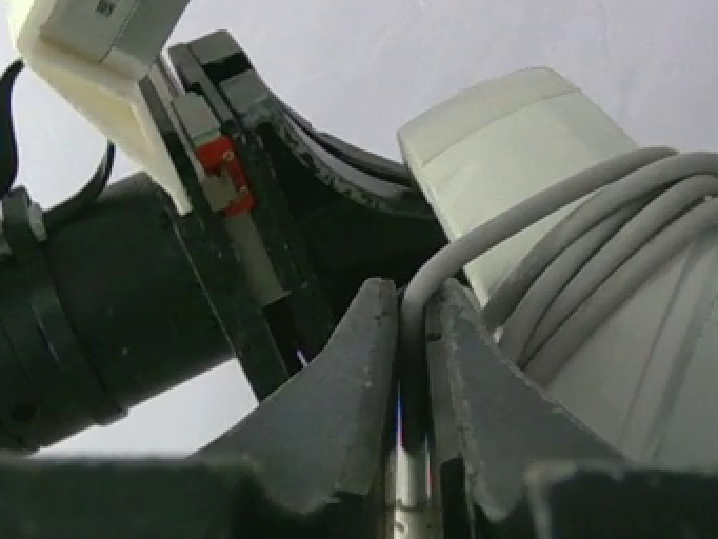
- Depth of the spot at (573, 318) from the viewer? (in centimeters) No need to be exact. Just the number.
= 14
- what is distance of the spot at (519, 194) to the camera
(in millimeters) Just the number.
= 164
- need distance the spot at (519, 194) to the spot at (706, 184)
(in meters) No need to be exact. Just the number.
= 0.03
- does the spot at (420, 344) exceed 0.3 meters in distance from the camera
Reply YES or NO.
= NO.
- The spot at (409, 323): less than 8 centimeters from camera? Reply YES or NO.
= NO.
